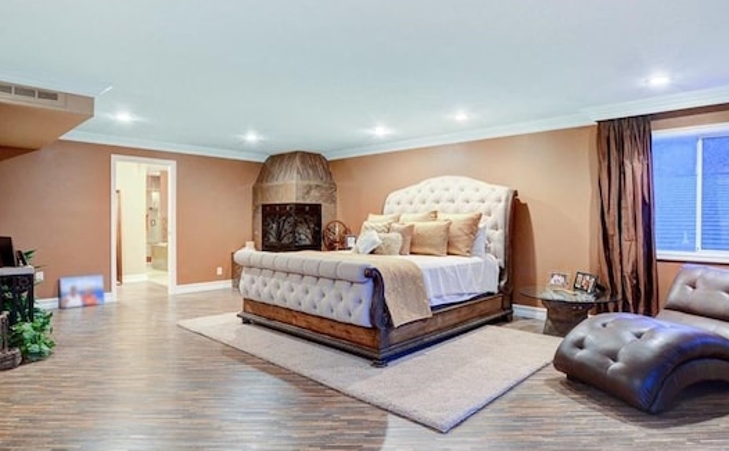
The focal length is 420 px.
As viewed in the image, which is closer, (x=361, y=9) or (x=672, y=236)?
(x=361, y=9)

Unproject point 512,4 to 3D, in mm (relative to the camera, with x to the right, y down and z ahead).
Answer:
(818, -1221, 2233)

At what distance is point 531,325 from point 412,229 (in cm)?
174

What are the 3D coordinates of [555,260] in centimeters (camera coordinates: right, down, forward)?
(228, 41, 493)

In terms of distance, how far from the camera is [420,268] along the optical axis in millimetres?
3938

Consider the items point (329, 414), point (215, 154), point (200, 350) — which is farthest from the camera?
point (215, 154)

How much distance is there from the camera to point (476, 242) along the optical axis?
4900 millimetres

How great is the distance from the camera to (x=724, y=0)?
2177 millimetres

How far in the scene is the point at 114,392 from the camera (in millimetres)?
3038

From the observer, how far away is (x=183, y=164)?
691 centimetres

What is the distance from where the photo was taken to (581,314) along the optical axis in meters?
4.31

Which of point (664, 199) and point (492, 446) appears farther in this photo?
point (664, 199)

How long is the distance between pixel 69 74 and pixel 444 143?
434cm

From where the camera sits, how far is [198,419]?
2.61 meters

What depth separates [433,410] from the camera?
2640 millimetres

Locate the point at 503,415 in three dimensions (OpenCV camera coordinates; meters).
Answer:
(0.87, 1.18, 2.62)

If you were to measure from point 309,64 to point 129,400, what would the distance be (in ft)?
8.79

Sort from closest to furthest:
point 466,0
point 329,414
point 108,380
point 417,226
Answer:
point 466,0 < point 329,414 < point 108,380 < point 417,226

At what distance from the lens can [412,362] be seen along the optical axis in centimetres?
353

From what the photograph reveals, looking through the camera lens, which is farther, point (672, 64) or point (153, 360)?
point (153, 360)

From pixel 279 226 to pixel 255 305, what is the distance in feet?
9.84

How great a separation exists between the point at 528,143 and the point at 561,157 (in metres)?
0.45

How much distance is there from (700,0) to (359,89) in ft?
8.13
